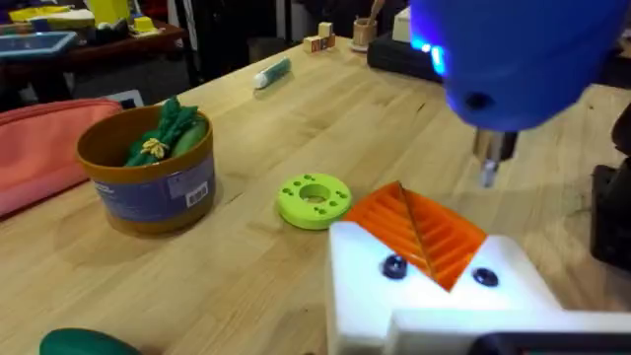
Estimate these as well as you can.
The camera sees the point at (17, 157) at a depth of 43 centimetres.
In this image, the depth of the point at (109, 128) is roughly 42 centimetres.
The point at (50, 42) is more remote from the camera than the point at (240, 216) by 80 centimetres.
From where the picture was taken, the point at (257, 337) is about 30 centimetres away.
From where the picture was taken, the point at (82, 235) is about 40 centimetres away.
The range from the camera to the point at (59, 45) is 119 centimetres.
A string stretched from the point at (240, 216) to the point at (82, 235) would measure 17 centimetres.
